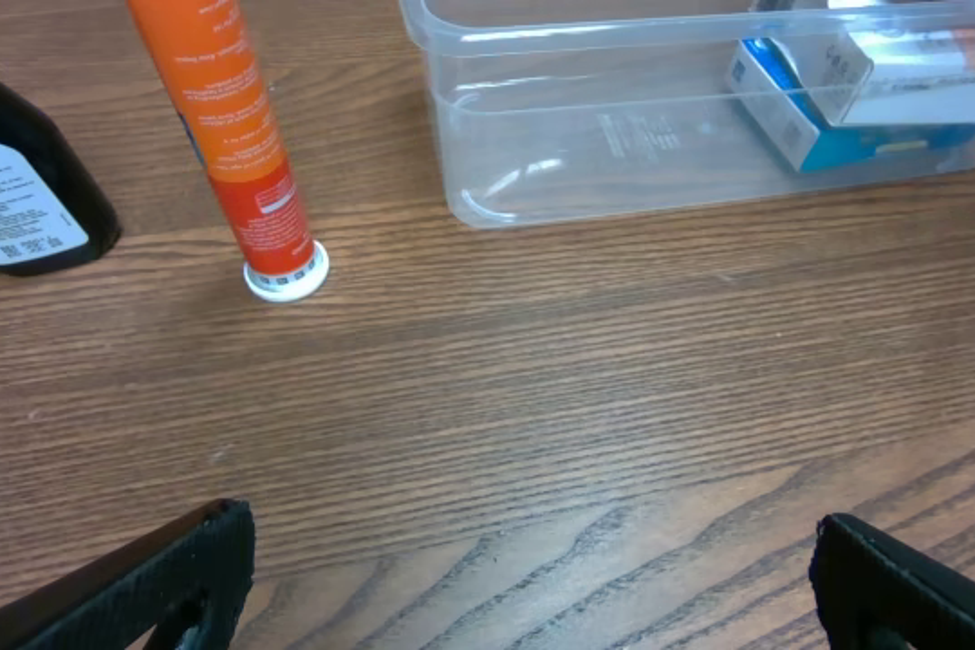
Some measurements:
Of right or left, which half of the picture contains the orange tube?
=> Left.
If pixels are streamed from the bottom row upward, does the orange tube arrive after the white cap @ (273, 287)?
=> Yes.
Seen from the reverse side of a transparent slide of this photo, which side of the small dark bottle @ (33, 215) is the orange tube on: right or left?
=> Left.
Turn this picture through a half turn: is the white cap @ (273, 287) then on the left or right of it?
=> Right.
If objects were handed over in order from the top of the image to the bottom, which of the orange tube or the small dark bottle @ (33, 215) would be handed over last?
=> The small dark bottle.
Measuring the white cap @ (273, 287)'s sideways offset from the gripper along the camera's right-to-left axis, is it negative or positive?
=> Positive.
